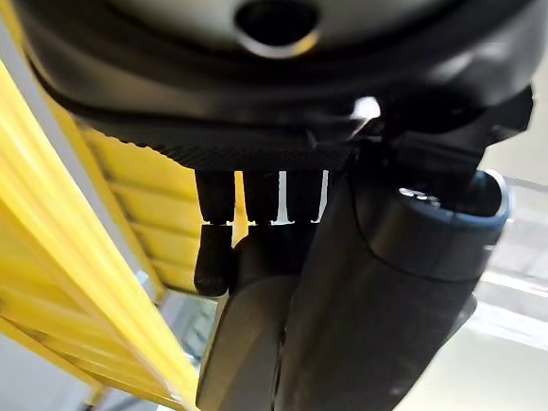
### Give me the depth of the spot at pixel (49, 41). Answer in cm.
Approximately 4.7 centimeters.

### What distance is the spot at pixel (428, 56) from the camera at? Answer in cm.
4.5 centimeters, roughly.

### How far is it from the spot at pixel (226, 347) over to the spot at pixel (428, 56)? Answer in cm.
About 11.5 centimeters.

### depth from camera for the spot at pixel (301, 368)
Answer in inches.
Close to 3.2 inches.

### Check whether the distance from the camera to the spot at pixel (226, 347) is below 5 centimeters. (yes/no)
No.

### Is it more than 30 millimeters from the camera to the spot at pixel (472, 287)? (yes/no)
Yes.

